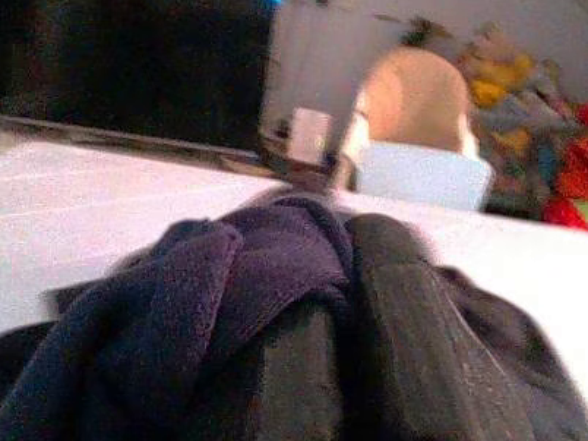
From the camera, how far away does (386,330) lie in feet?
0.220

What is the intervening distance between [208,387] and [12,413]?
27mm

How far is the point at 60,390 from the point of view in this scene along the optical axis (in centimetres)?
7.2

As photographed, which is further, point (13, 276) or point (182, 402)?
point (13, 276)

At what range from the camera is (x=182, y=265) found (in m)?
0.072

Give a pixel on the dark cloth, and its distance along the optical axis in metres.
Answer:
[208, 298], 0.068 metres

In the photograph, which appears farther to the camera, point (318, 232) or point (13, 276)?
point (13, 276)

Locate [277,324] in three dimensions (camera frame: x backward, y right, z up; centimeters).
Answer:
(-6.8, -0.2, -1.2)

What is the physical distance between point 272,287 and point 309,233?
1.8cm

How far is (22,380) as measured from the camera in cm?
7.5

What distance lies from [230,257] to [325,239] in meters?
0.018

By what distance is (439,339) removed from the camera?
0.216ft

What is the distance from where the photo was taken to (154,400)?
0.214ft

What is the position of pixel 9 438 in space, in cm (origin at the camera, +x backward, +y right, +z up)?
(-7.0, -3.4, -2.6)

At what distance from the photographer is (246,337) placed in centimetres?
6.6

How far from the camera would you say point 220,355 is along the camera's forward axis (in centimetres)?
6.6
